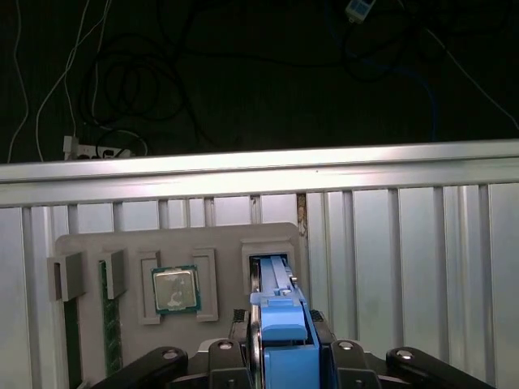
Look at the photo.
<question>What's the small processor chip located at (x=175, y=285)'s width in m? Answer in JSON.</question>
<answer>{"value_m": 0.035}</answer>
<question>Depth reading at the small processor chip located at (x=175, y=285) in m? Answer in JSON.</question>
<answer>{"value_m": 0.257}</answer>
